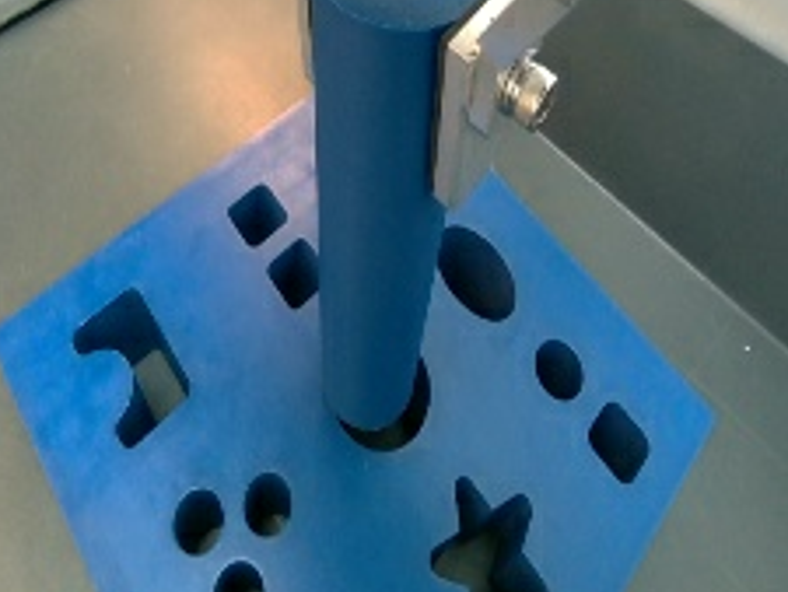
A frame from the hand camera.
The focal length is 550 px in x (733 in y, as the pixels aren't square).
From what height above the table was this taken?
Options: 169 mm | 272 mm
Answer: 272 mm
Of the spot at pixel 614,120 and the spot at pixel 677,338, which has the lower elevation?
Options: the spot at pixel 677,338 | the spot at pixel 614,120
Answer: the spot at pixel 677,338
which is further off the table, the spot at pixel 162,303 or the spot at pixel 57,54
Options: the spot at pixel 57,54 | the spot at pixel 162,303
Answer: the spot at pixel 162,303
